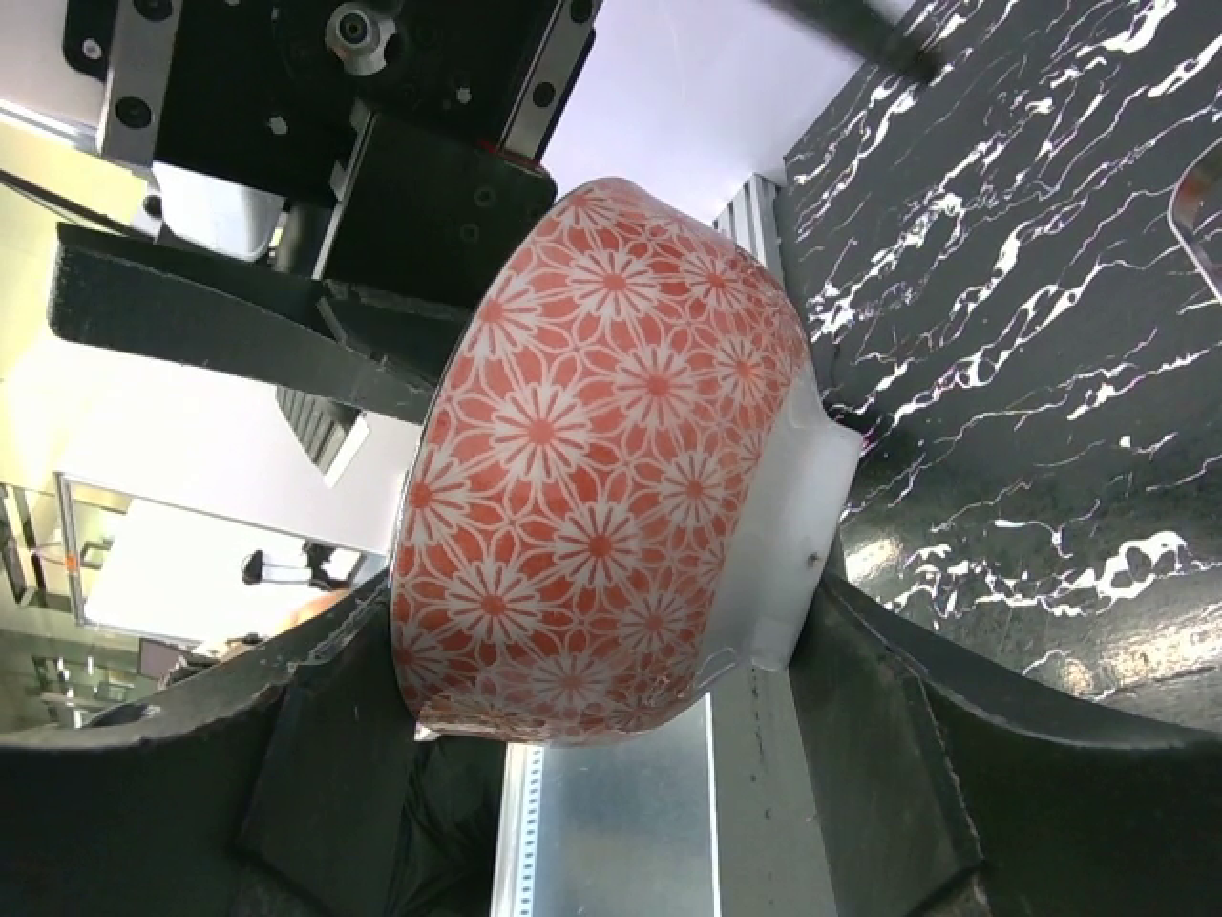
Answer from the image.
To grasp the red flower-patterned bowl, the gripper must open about 67mm.
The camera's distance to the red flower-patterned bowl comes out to 106mm.
